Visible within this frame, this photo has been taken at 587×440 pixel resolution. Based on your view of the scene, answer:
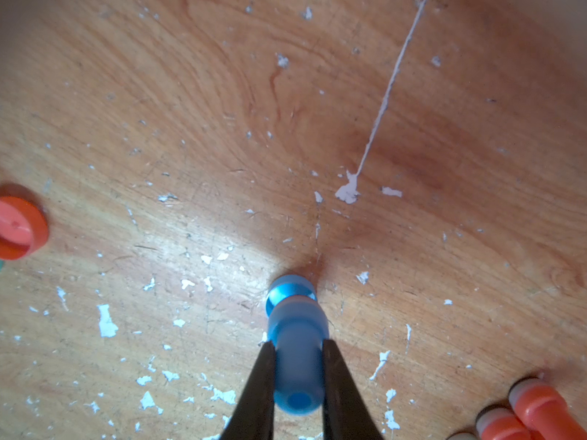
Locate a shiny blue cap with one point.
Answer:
(290,294)

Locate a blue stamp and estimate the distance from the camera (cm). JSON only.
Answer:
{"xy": [296, 366], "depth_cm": 8.3}

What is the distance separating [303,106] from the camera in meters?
0.103

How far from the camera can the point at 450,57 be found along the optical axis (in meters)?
0.098

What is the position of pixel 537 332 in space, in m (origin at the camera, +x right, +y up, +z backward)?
(0.141, -0.061, -0.140)

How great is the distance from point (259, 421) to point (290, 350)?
0.087 feet

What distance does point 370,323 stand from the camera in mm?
136

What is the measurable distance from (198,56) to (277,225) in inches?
2.86

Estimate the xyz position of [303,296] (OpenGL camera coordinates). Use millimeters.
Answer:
(5, -32, -111)

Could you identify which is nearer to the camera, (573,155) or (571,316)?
(573,155)

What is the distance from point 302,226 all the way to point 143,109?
82 mm

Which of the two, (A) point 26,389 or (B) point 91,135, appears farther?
(A) point 26,389

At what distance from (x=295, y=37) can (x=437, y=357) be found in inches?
6.76

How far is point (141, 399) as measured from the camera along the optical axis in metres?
0.149

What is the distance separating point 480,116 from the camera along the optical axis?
0.345 ft

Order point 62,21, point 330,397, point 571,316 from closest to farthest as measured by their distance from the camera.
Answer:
point 330,397, point 62,21, point 571,316

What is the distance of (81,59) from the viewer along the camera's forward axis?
0.321ft

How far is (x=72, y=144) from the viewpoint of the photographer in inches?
4.22

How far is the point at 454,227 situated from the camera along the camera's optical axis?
0.120 meters
